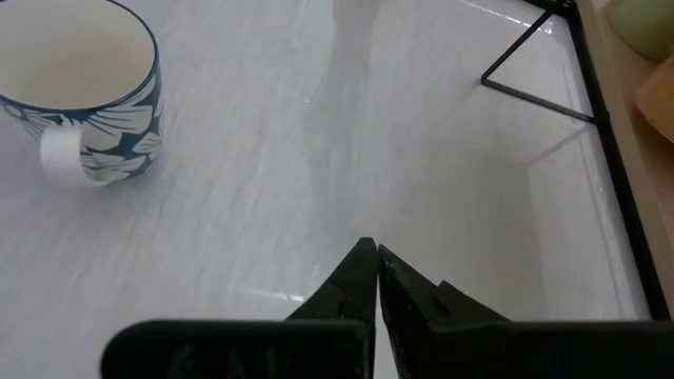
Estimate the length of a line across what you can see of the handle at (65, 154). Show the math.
True size ≈ 3.3 cm
Edges: (50, 127), (84, 186)
Size in the image = sqrt((84 - 50)^2 + (186 - 127)^2) = 68 px
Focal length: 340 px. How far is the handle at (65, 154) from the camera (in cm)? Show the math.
Depth = focal length * true size / size in the image = 340 * 3.3 / 68 = 16.5 cm
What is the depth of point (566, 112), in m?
0.478
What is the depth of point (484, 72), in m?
0.463
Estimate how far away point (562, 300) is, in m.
0.351
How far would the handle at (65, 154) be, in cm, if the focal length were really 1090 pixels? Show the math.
Depth = focal length * true size / size in the image = 1090 * 3.3 / 68 = 52.9 cm
